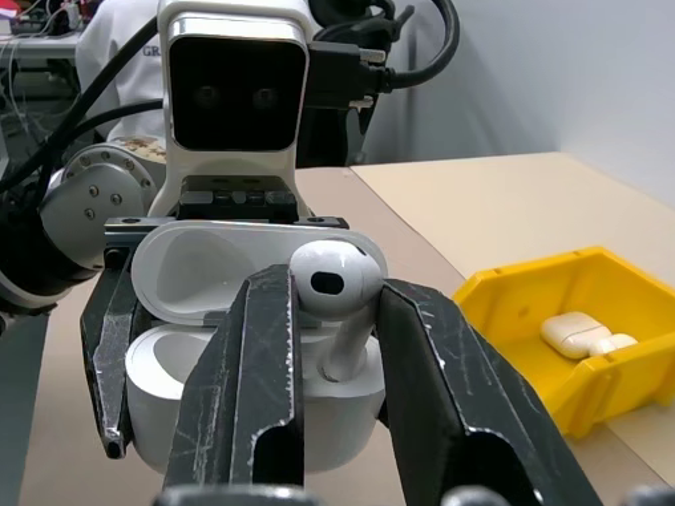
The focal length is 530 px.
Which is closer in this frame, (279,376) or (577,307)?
(279,376)

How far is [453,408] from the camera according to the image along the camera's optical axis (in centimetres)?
6.4

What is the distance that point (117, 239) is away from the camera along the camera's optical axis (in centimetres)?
14.1

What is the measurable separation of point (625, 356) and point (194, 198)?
285 mm

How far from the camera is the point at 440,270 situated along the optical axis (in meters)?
0.537

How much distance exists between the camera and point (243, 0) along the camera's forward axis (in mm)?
146

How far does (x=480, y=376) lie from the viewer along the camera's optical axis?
68 millimetres

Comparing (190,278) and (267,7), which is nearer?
(190,278)

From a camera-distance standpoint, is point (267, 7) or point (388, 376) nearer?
point (388, 376)

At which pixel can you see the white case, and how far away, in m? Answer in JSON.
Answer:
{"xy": [340, 433], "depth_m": 0.112}

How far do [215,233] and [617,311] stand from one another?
40.3 centimetres

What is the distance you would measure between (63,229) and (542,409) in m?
0.245

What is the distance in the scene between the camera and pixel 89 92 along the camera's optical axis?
0.660ft

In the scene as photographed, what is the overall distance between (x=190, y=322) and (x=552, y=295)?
1.249ft

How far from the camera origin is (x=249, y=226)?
121mm

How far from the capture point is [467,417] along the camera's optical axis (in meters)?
0.062

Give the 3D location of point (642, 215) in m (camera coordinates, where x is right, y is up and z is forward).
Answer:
(0.393, 0.048, 0.704)

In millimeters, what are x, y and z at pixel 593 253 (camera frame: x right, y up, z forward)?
(207, 0, 440)
